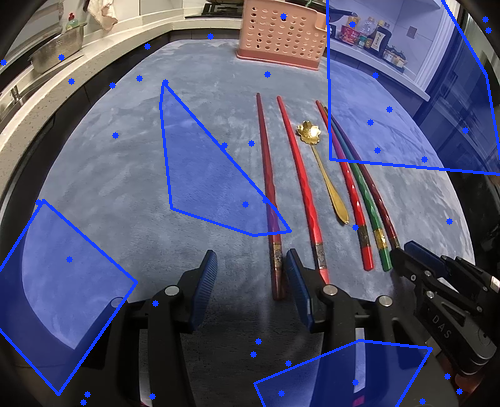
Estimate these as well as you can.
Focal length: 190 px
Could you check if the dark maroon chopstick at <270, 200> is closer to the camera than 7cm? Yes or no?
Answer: No.
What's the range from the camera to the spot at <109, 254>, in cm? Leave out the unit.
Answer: 11.3
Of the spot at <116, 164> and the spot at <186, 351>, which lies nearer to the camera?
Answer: spot at <186, 351>
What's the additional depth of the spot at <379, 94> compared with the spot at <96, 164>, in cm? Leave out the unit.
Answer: 21.8
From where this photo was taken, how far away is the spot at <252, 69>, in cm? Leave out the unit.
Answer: 28.4
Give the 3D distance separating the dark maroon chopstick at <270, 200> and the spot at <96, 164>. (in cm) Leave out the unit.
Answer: 18.0
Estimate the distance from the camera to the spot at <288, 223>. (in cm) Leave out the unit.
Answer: 14.6
